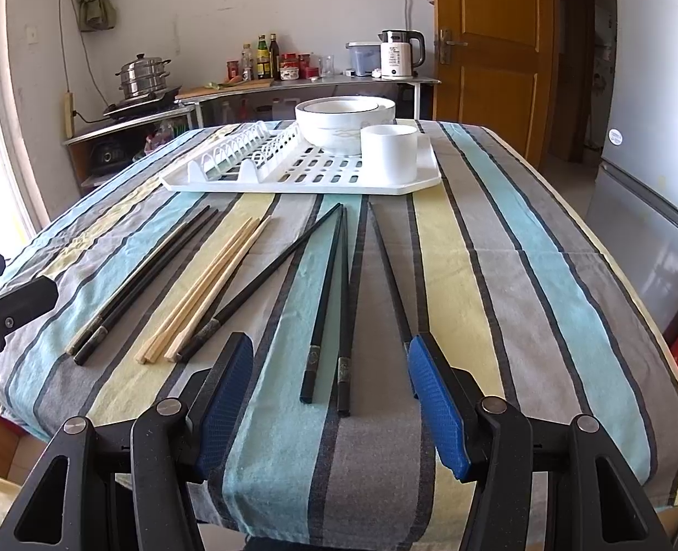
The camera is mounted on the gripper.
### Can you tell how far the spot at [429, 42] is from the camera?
The distance between the lens and the spot at [429, 42] is 157 cm.

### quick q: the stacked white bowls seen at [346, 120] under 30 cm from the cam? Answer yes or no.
no

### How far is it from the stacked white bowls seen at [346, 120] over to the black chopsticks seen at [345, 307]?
The Euclidean distance from the stacked white bowls seen at [346, 120] to the black chopsticks seen at [345, 307] measures 30 cm.

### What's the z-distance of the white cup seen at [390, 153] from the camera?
Measured from the camera, the white cup seen at [390, 153] is 36 cm away.

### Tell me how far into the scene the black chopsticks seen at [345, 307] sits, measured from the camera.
Along the camera's viewing axis, the black chopsticks seen at [345, 307] is 24 cm out.

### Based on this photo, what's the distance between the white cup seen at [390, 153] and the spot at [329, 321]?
The straight-line distance between the white cup seen at [390, 153] and the spot at [329, 321] is 22 cm.

